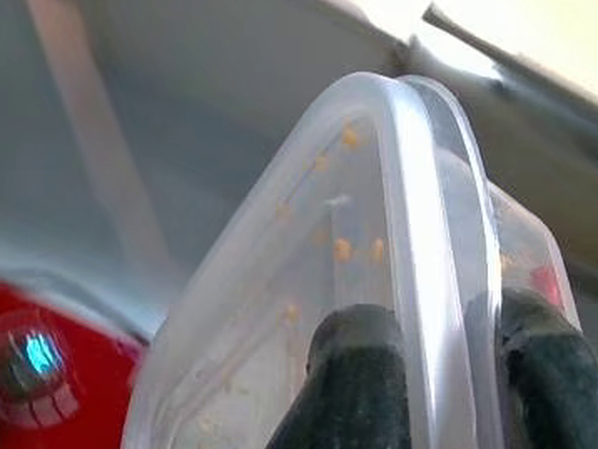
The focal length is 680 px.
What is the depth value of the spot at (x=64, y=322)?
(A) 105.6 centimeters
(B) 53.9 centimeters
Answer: (B) 53.9 centimeters
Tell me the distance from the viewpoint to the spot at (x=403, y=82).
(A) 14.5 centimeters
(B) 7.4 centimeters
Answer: (A) 14.5 centimeters
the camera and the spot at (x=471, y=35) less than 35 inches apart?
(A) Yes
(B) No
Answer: (A) Yes
